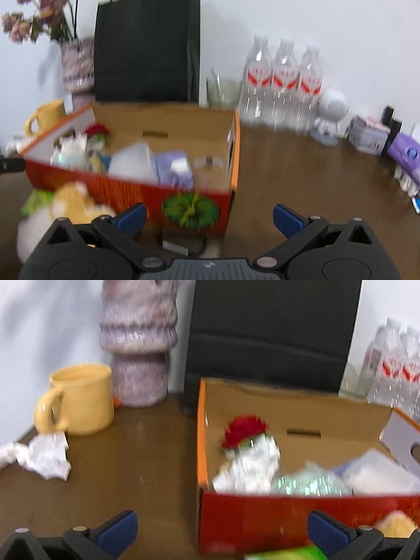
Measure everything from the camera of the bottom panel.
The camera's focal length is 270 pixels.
I'm curious how long the red flower @ [243, 430] is.
2.0 inches.
how far between the yellow mug @ [81, 398] and the black paper bag @ [274, 310]
11.8 inches.
Which is the more distant of the yellow plush toy @ [399, 525] and the black paper bag @ [274, 310]?
The black paper bag.
